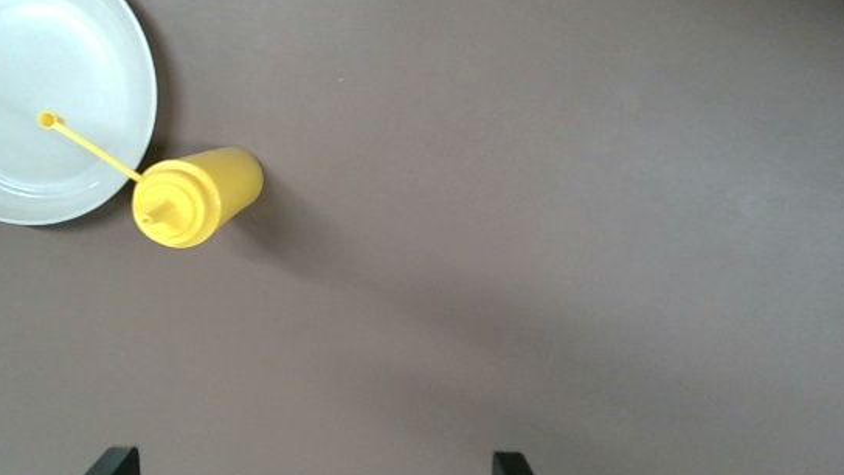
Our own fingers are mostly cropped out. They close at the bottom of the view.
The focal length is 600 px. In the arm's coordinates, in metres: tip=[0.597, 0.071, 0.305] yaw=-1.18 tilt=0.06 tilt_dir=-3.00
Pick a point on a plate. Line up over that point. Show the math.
Plate: at (3, 30)
Where the gripper would land: (349, 253)
Offset right in the image ≈ -0.246 m
Offset up in the image ≈ 0.169 m
Image right, in the arm's axes = (cos(yaw), sin(yaw)) = (cos(-1.18), sin(-1.18)) = (0.381, -0.925)
Image up, in the arm's axes = (-sin(yaw), cos(yaw)) = (0.925, 0.381)
Move = offset right · image right + offset up · image up = -0.246 · (0.381, -0.925) + 0.169 · (0.925, 0.381) = (0.063, 0.292) m
Target = tip + move = (0.597, 0.071) + (0.063, 0.292) = (0.660, 0.363) m
Length of the move = √(0.063² + 0.292²) = 0.299 m
Lined up to begin with (within 0.02 m)? 0.299 ≥ 0.02, so no
